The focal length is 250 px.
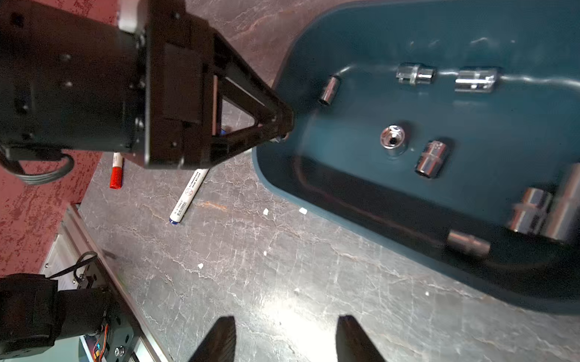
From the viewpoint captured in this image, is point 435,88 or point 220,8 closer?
point 435,88

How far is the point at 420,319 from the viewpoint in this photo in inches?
7.59

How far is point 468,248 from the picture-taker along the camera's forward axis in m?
0.18

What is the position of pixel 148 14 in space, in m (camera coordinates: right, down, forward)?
(-0.060, -0.065, 0.105)

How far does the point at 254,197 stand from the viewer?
30.3 centimetres

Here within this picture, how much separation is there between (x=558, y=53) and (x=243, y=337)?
34.1cm

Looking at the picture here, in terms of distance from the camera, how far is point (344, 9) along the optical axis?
0.22m

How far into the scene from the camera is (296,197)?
196mm

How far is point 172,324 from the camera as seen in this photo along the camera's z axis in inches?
12.50

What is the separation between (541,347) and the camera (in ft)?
0.52

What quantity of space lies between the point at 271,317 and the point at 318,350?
2.20 inches

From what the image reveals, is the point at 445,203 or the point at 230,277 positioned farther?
the point at 230,277

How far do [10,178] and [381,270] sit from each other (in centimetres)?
71.5

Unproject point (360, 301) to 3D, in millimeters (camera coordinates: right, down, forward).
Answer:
(61, 98, 217)

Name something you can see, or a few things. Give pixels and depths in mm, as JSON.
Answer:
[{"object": "red-tipped marker", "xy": [116, 172], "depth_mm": 470}]

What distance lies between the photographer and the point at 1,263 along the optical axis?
51.6 cm

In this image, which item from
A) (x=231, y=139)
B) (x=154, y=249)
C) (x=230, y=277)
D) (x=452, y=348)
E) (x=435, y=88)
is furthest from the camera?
(x=154, y=249)

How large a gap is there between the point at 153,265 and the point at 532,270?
1.376 ft
